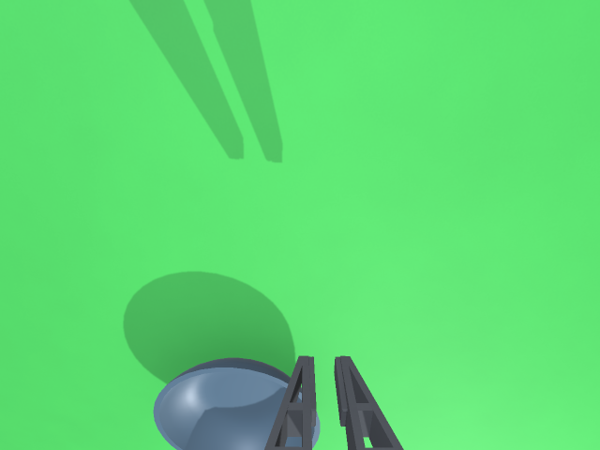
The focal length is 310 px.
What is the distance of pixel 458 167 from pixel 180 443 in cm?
20.2

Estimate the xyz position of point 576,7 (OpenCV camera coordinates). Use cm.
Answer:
(8.7, -6.9, 9.8)

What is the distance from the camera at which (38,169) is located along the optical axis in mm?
129

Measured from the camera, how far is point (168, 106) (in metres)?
0.12

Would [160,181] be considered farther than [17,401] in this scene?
No

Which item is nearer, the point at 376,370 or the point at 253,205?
the point at 253,205

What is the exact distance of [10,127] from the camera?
0.399ft

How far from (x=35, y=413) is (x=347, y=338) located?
21.1 cm

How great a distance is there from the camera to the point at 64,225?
0.459ft

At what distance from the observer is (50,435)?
212 mm

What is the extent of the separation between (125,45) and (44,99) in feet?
0.13

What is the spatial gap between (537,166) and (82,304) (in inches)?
8.54

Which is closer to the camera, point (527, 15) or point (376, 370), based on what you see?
point (527, 15)

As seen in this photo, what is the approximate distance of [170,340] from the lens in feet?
0.55

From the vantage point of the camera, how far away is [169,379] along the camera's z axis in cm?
18.2

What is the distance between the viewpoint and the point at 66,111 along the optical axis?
118mm

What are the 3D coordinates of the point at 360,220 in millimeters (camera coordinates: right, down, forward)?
(26, -2, 133)
